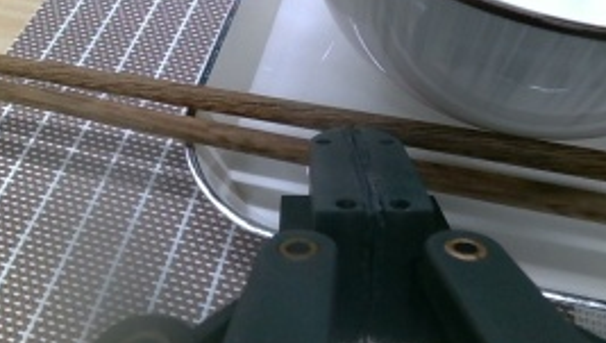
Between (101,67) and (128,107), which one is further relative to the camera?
(101,67)

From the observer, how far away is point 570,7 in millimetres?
126

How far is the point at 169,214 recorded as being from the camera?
0.129 meters

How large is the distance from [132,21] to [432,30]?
4.45 inches

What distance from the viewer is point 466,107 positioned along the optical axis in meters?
0.100

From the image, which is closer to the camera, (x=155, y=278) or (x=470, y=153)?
(x=470, y=153)

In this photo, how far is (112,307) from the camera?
119 millimetres

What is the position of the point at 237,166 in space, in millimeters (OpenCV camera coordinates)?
(-18, -1, 133)

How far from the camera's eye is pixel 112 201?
0.131 metres

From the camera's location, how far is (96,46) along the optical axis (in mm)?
156

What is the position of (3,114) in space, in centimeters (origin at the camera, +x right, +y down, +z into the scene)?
(-8.8, -1.7, 14.4)

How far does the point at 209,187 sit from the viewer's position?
0.323ft

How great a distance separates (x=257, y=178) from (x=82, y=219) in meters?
0.046

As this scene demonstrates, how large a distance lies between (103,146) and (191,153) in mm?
48

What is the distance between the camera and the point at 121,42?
156mm

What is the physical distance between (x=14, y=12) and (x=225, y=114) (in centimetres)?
9.4

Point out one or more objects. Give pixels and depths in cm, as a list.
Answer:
- bowl [464,37]: 8.1 cm
- chopsticks [110,105]: 12.9 cm
- white tray [305,51]: 15.2 cm
- striped placemat [57,241]: 12.6 cm
